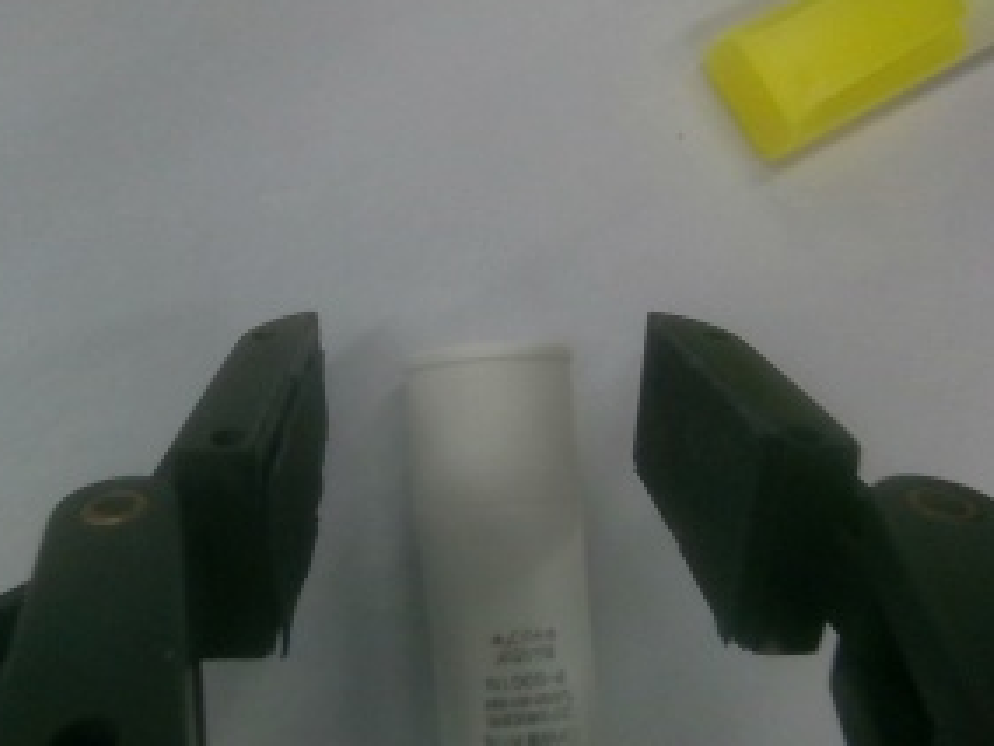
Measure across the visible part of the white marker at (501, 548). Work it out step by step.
True span ≈ 2.3 cm
Edges: (416, 555), (587, 541)
Span in pixels = sqrt((587 - 416)^2 + (555 - 541)^2) = 172 px
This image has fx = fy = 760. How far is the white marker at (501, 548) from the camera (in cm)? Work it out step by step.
Distance from the camera = focal length * true span / span in pixels = 760 * 2.3 / 172 = 10.2 cm
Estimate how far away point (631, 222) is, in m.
0.135
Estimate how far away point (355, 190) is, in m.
0.130
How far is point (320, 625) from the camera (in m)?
0.116
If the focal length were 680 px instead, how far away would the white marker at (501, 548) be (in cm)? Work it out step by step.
Distance from the camera = focal length * true span / span in pixels = 680 * 2.3 / 172 = 9.1 cm
